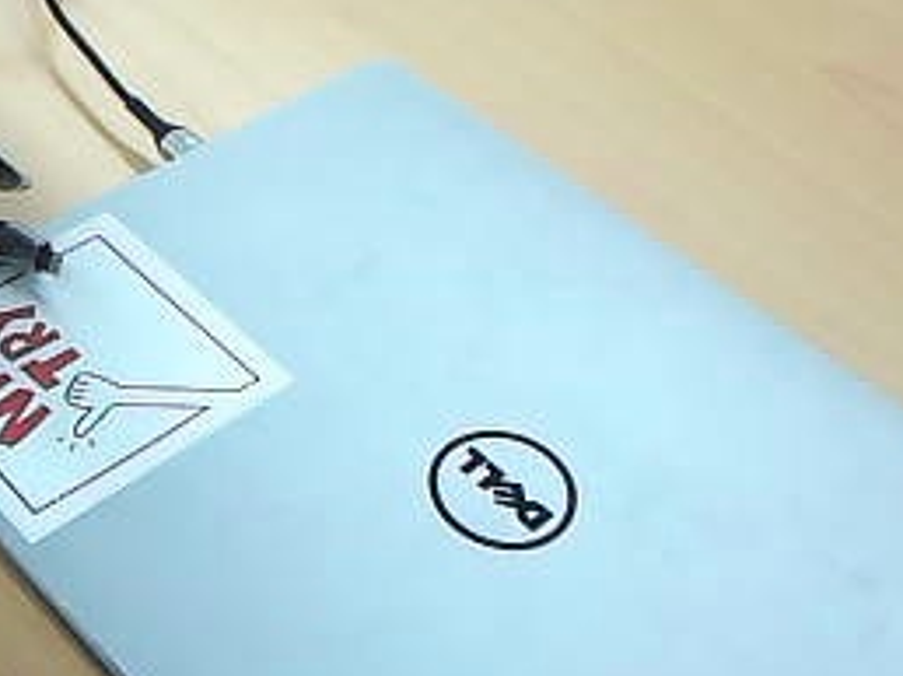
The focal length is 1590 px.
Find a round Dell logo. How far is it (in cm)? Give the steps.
Location: (498, 485)
Endpoints: (428, 490), (575, 490)
Span in the image = 575 − 428 = 147 px
Real span ≈ 4.0 cm
Depth = focal length × real span ÷ span in the image = 1590 × 4.0 ÷ 147 = 43.3 cm
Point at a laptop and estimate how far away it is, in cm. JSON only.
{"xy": [624, 663], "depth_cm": 39.4}
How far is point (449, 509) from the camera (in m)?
0.425
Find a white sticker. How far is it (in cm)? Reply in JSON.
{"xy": [64, 383], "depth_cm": 44.7}
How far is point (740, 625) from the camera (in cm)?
40.5
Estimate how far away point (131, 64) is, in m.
0.593
